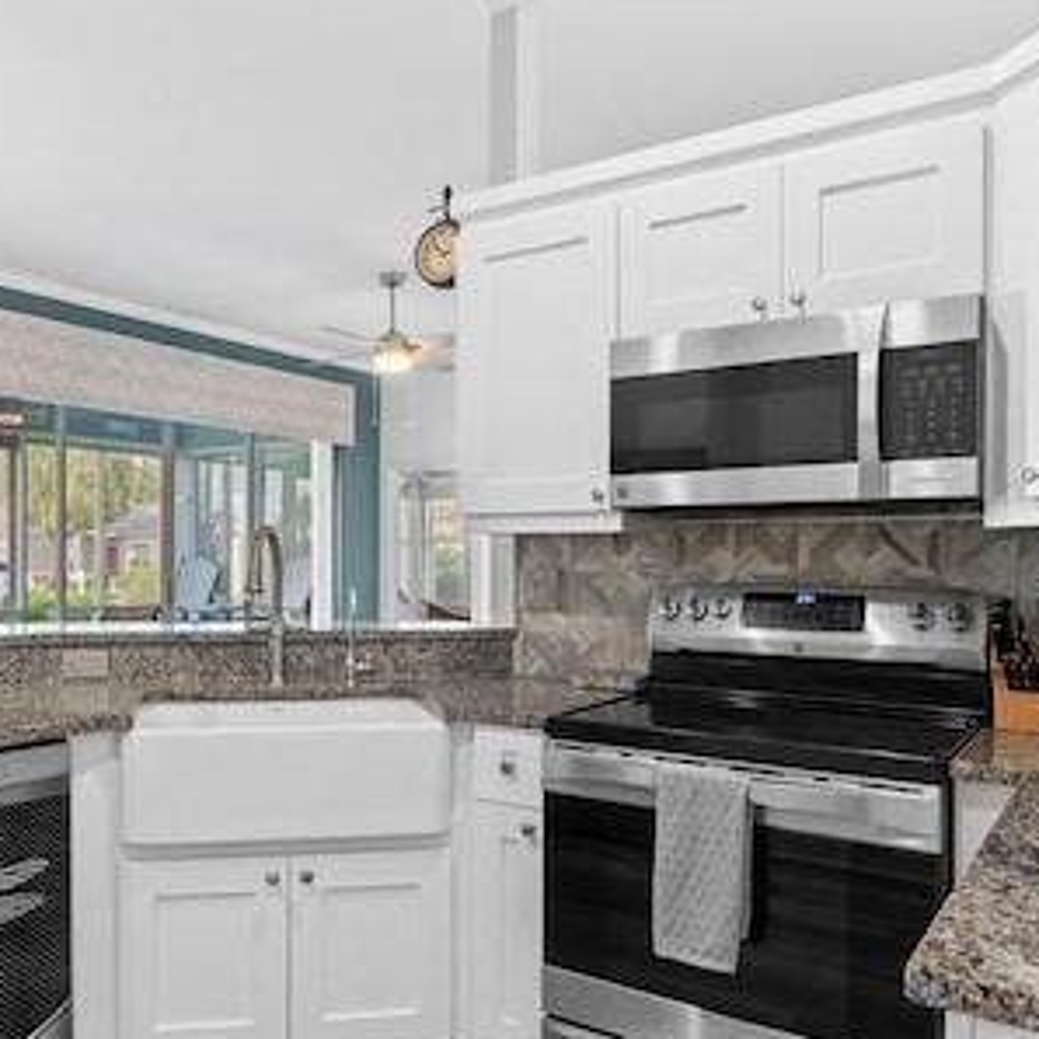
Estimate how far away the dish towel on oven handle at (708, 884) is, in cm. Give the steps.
Opposite edges: (706, 768), (700, 969)
Physical size: about 38.0 cm
Size in the image = sqrt((706 - 700)^2 + (969 - 768)^2) = 201 px
Focal length: about 1080 px
Depth = focal length * physical size / size in the image = 1080 * 38.0 / 201 = 204.2 cm
